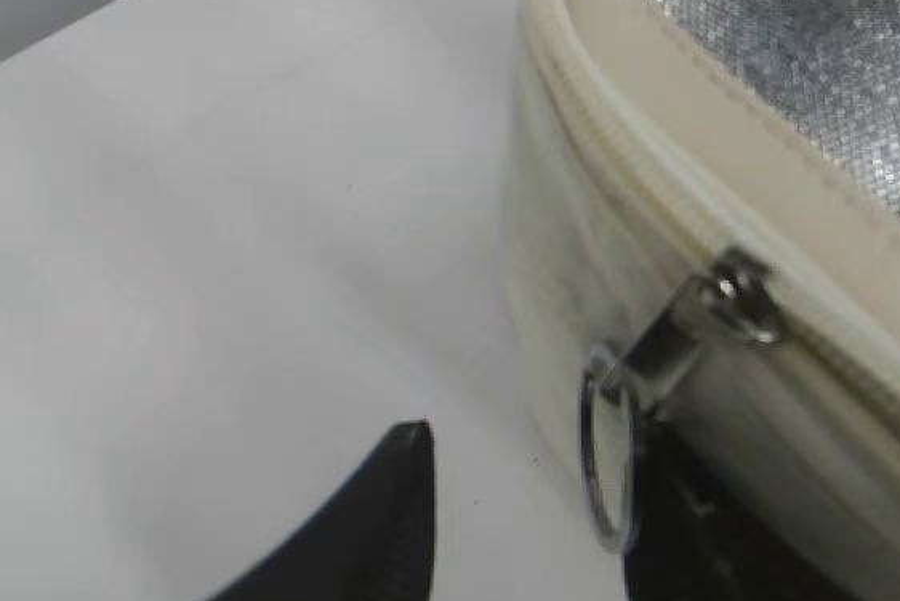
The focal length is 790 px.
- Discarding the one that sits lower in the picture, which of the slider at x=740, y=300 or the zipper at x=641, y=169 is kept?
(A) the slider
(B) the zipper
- B
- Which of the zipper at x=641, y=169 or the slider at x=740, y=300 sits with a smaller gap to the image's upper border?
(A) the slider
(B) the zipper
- B
